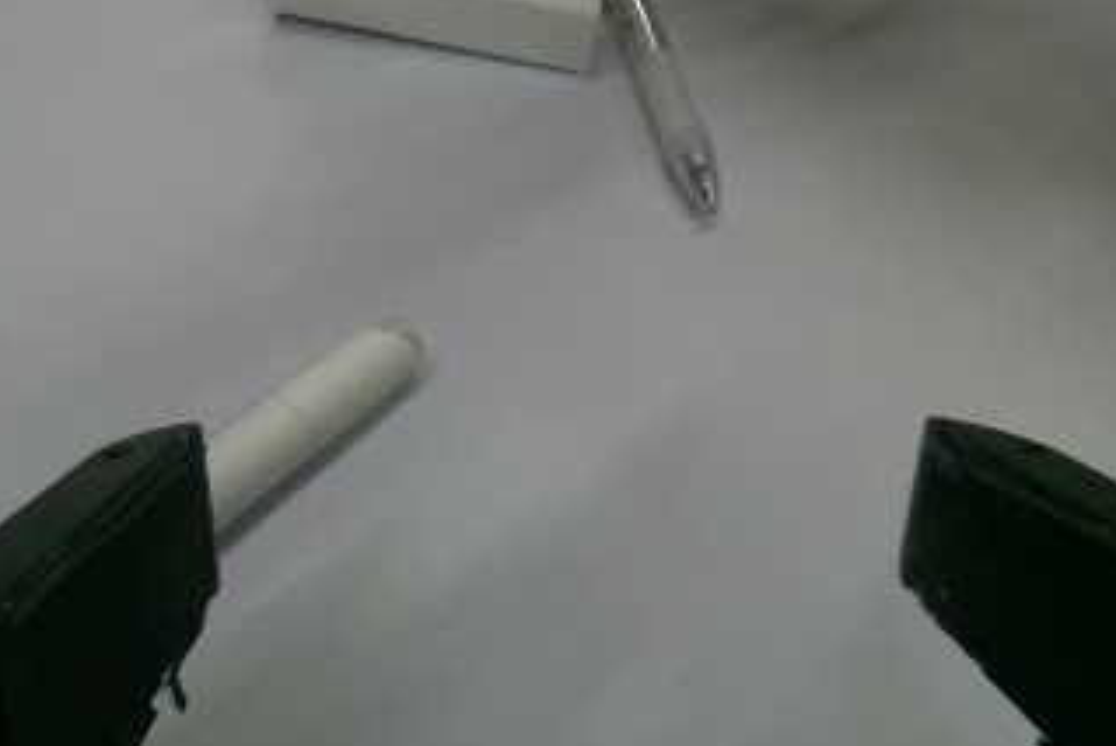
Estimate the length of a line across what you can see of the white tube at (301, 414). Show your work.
Actual size ~ 1.3 cm
Edges: (281, 389), (327, 446)
Size in pixels = sqrt((327 - 281)**2 + (446 - 389)**2) = 73 px
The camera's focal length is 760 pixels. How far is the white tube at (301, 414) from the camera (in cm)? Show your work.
Depth = focal length * actual size / size in pixels = 760 * 1.3 / 73 = 13.5 cm
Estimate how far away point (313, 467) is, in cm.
13.8
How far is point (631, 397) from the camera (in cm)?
15.3
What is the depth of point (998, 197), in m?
0.199
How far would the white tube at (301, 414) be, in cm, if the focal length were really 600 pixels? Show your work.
Depth = focal length * actual size / size in pixels = 600 * 1.3 / 73 = 10.7 cm
